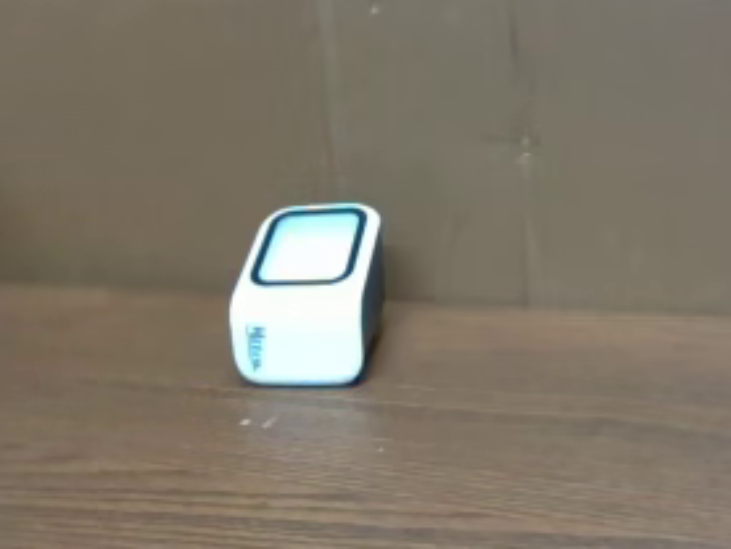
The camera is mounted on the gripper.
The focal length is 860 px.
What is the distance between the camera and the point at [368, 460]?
47.1 cm
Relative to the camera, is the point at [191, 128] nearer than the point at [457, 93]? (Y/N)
N
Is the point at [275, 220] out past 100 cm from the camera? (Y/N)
N
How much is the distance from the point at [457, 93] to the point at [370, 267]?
14.0 cm
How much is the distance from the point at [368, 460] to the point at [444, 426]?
5.3 cm
